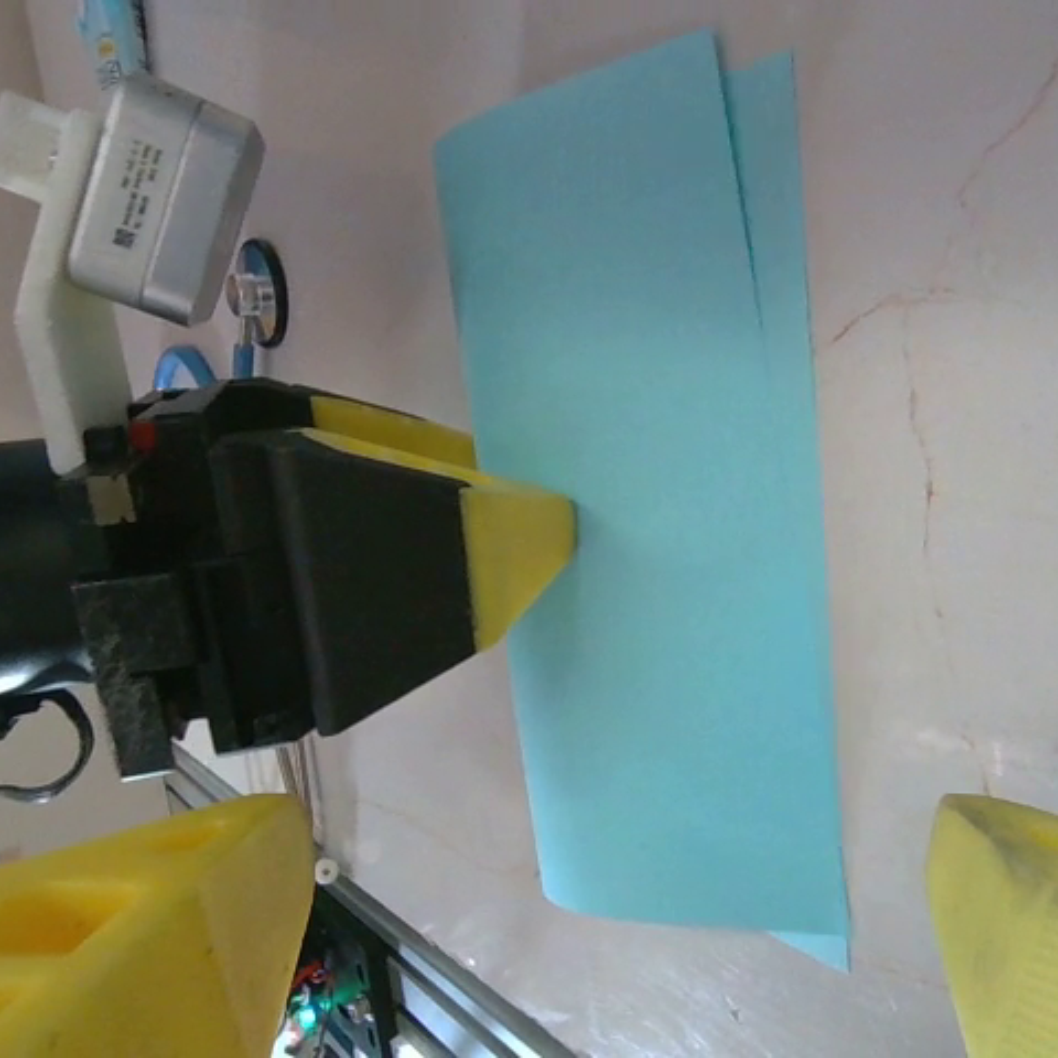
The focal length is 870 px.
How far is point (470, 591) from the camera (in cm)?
17.7
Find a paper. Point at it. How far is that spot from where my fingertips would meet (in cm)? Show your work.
Where the fingertips would meet: at (620, 838), depth ≈ 9.4 cm
Paper: at (640, 384), depth ≈ 20.9 cm
Ahead = object depth - fingertip depth = 20.9 - 9.4 = 11.5 cm
Right of the fingertips ≈ 0.6 cm
Down from the fingertips ≈ -6.8 cm
Distance = sqrt(ahead^2 + right^2 + down^2) = sqrt(11.5^2 + 0.6^2 + (-6.8)^2) = 13.4 cm
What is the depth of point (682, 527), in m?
0.207
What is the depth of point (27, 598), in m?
0.174
